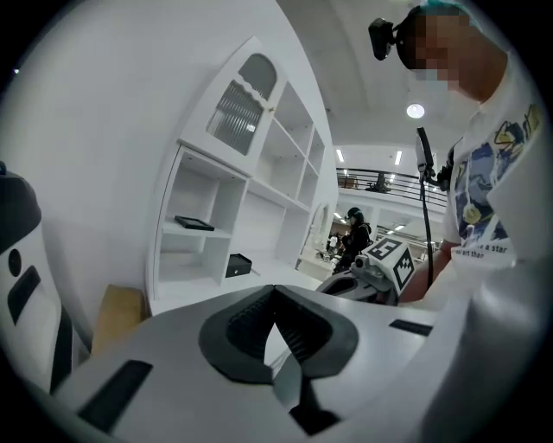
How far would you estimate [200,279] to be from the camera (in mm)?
508

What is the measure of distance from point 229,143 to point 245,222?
52.4 cm

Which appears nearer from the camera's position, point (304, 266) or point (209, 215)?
point (209, 215)

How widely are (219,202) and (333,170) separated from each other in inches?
78.80

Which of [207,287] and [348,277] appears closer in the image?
[348,277]

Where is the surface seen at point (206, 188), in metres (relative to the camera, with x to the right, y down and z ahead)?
(-0.343, -0.162, 0.588)

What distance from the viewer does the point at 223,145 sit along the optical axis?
369 millimetres

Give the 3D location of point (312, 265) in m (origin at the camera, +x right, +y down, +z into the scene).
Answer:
(0.411, 0.497, 1.397)

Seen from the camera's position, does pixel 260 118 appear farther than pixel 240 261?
No

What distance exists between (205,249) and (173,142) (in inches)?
19.74

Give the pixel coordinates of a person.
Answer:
(352,235)

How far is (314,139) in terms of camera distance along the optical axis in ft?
3.165

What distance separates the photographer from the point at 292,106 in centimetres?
70.0

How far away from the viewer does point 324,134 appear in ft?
4.849

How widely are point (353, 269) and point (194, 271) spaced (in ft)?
2.111

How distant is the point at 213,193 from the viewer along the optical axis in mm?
627

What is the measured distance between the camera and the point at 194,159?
0.353 m

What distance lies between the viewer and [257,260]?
0.962 m
